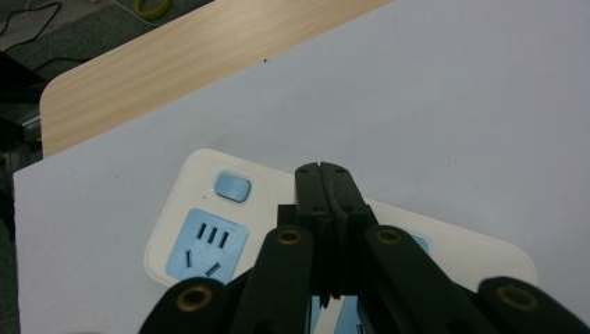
Along the image's vertical axis, the blue button is displaced from the blue socket in this direction: up.
With the camera unmoved, the horizontal direction the blue socket must move in to be centred is right.
